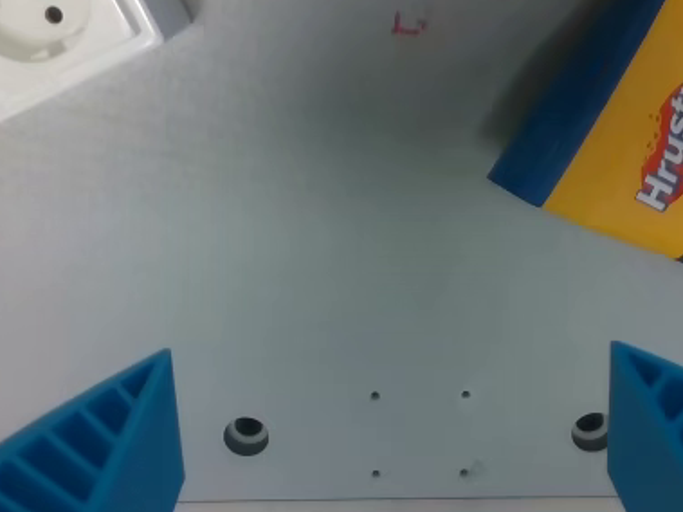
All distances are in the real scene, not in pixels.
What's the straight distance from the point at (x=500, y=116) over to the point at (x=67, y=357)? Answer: 18.9 cm
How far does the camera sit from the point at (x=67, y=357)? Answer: Close to 42.8 cm.
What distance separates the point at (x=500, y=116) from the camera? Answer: Somewhere near 39.2 cm.
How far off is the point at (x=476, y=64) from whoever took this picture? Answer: It's 38.5 cm away.
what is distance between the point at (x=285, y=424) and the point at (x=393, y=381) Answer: They're about 4.7 cm apart.
